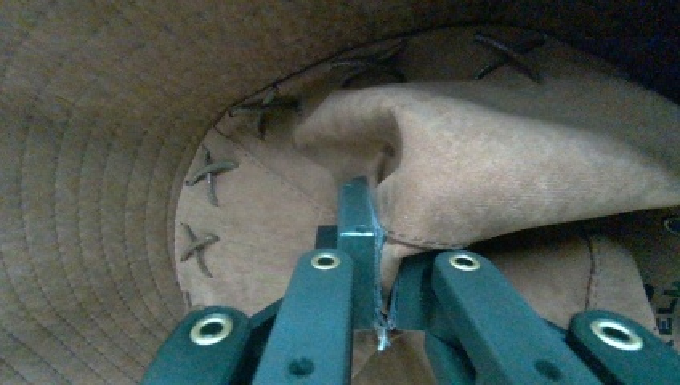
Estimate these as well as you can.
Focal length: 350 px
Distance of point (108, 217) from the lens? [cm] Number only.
18
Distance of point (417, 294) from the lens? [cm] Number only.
9
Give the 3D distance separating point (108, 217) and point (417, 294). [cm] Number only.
17
